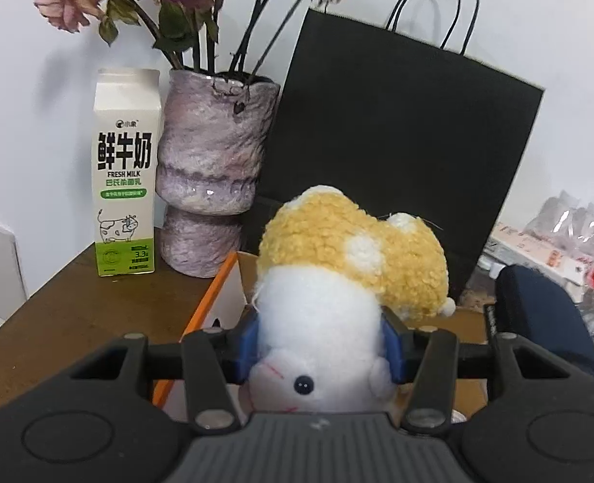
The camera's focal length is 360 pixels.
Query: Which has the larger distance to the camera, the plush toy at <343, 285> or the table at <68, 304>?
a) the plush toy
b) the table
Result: b) the table
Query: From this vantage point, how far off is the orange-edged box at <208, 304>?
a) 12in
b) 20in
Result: a) 12in
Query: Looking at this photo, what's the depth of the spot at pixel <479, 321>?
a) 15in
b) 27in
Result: a) 15in
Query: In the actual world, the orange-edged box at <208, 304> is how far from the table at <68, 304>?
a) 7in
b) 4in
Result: a) 7in
